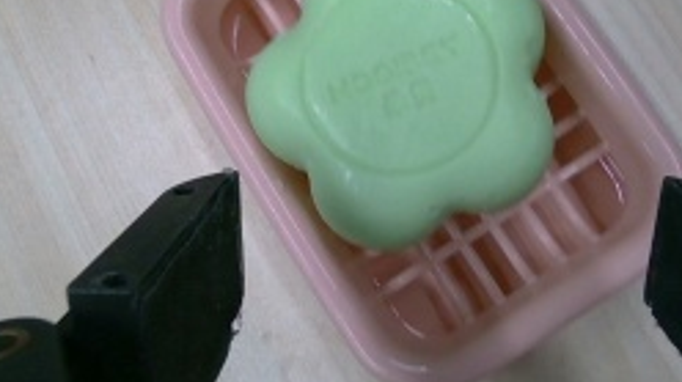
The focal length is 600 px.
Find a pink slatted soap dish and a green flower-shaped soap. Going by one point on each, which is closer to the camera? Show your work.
Pink slatted soap dish: pixel (614, 207), depth ≈ 14.5 cm
Green flower-shaped soap: pixel (405, 92), depth ≈ 11.8 cm
Compare the depths: 11.8 < 14.5
Answer: green flower-shaped soap
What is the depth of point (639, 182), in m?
0.138
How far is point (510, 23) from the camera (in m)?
0.119
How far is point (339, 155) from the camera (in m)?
0.118
